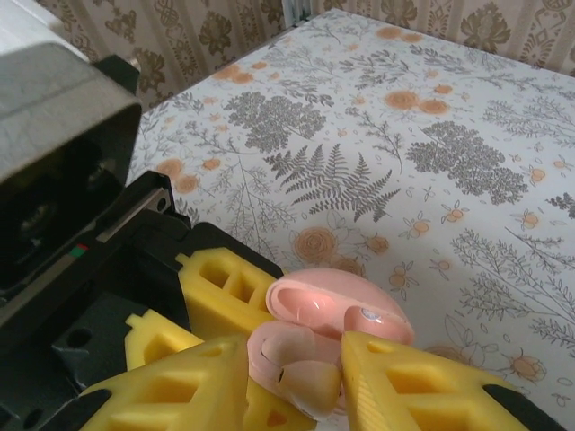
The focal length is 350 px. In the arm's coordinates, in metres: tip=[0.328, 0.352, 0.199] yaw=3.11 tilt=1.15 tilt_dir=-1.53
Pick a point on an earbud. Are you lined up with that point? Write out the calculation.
Earbud: at (310, 383)
Where the gripper would land if it went straight down: (299, 361)
Error right in the picture ≈ 0.003 m
Error up in the picture ≈ -0.006 m
Picture right, in the arm's axes = (cos(yaw), sin(yaw)) = (cos(3.11), sin(3.11)) = (-1.000, 0.032)
Picture up, in the arm's axes = (-sin(yaw), cos(yaw)) = (-0.032, -1.000)
Move = error right · picture right + error up · picture up = 0.003 · (-1.000, 0.032) + (-0.006) · (-0.032, -1.000) = (-0.003, 0.006) m
Goal = tip + move = (0.328, 0.352) + (-0.003, 0.006) = (0.325, 0.358) m
Length of the move = √((-0.003)² + 0.006²) = 0.007 m
Lined up (within 0.02 m)? 0.007 < 0.02, so yes
